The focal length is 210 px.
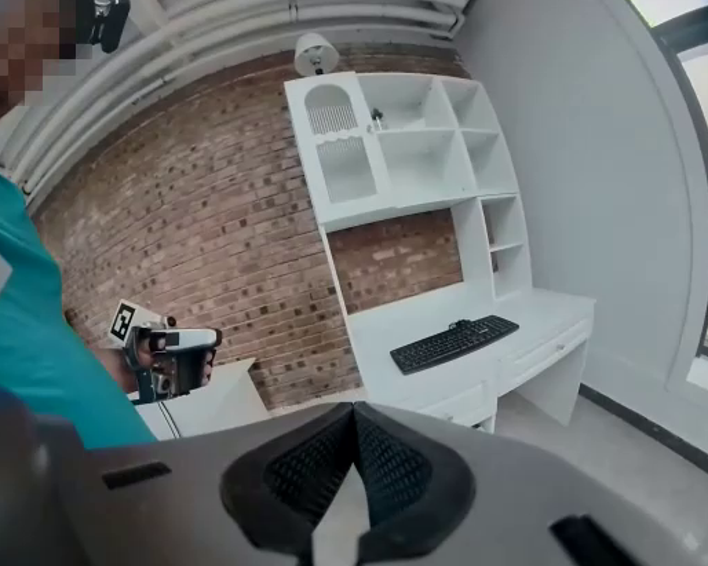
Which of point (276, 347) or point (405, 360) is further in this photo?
point (276, 347)

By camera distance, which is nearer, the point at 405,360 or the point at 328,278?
the point at 405,360

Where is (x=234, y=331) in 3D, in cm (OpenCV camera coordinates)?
(-65.9, 25.6, 103.9)

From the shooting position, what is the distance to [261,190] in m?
1.00

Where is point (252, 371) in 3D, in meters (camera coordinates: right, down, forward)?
(-0.588, 0.500, 1.069)

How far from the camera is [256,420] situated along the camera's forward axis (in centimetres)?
85.0

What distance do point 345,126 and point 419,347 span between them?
866 millimetres

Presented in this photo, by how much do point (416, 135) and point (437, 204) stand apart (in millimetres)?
323

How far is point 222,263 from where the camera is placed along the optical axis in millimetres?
1003

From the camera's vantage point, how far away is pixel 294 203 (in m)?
1.03

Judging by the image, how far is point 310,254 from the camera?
1.06 meters

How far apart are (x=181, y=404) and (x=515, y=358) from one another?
130.1 centimetres

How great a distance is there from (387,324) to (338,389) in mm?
575

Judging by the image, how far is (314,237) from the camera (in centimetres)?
106.0

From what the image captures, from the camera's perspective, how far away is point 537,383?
0.97m

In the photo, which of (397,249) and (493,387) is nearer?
(493,387)

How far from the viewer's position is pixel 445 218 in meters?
1.15
